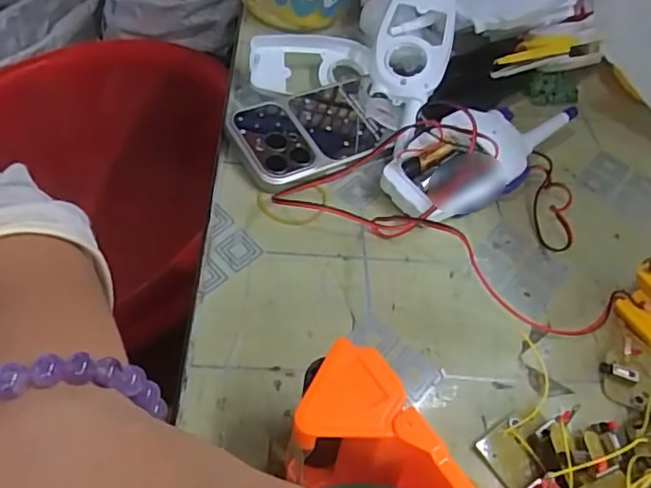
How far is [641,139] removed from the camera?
0.48m

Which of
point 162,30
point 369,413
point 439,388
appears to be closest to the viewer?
point 369,413

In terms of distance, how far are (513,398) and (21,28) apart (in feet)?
3.06

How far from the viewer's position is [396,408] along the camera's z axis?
0.23 metres

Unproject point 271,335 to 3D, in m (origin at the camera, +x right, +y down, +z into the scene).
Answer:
(-0.031, 0.052, 0.336)

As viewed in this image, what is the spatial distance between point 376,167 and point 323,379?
22.8cm

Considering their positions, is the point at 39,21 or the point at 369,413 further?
the point at 39,21

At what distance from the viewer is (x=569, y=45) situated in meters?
0.49

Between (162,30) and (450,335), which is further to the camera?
(162,30)

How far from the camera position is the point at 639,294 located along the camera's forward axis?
0.35 meters

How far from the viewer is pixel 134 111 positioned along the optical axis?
0.71 m

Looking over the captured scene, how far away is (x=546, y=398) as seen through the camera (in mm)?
321

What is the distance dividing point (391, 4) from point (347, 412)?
0.35m

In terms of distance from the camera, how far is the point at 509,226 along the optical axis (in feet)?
1.34

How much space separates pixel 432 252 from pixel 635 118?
0.25 m

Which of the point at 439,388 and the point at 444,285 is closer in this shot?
the point at 439,388

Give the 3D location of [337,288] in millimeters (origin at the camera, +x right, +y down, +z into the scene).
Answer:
(7, 27, 358)

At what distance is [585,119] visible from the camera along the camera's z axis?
49.2 cm

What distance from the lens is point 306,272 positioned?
36.2cm

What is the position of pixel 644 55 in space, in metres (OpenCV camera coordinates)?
(0.260, -0.154, 0.484)

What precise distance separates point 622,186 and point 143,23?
1.892 ft

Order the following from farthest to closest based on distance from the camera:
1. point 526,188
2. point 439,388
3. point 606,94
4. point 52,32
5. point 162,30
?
point 52,32 → point 162,30 → point 606,94 → point 526,188 → point 439,388

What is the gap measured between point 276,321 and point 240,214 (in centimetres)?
8.4
